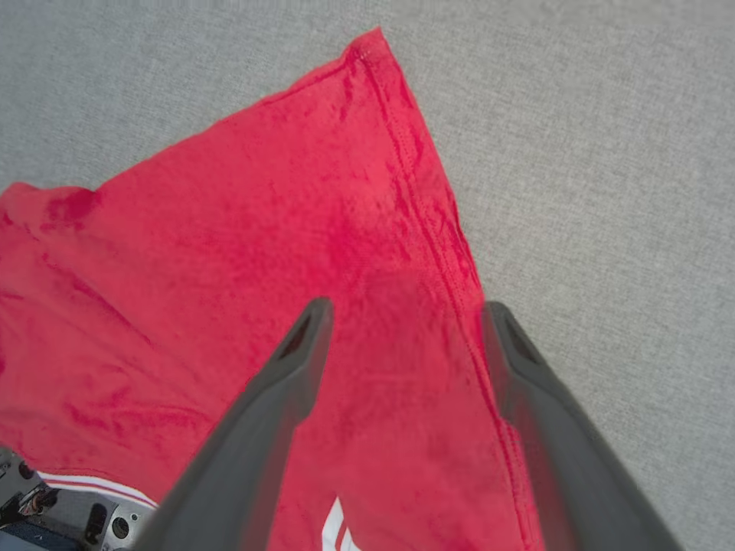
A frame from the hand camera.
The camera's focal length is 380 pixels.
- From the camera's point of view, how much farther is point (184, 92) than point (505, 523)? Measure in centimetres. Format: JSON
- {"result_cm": 3.2}
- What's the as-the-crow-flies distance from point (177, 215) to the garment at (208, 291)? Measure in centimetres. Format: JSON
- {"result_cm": 4.7}
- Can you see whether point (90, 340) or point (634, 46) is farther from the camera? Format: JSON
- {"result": "point (90, 340)"}
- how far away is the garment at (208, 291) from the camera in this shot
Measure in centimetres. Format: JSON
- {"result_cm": 21.2}
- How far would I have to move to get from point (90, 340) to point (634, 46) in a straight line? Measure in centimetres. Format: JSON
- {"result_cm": 34.4}
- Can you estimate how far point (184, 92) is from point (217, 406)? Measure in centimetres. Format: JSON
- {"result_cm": 17.7}
